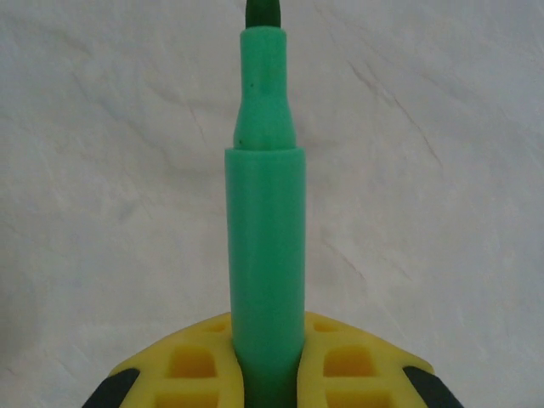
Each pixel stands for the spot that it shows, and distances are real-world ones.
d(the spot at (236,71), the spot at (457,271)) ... 0.118 meters.
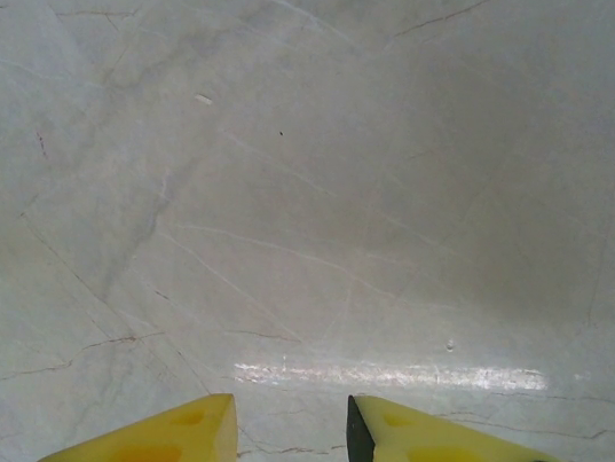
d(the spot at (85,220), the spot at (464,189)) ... 0.115 meters.
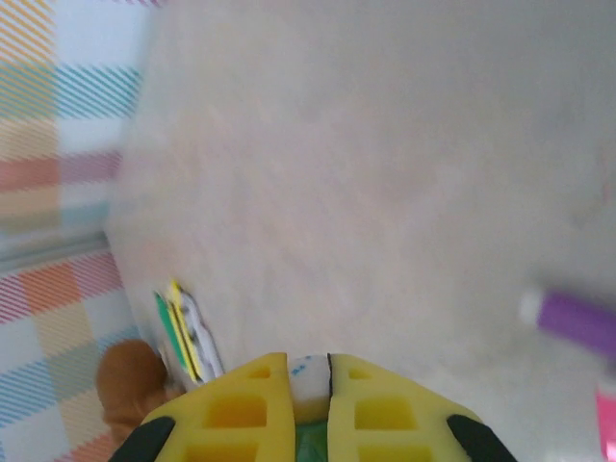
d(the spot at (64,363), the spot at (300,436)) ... 0.821 meters.
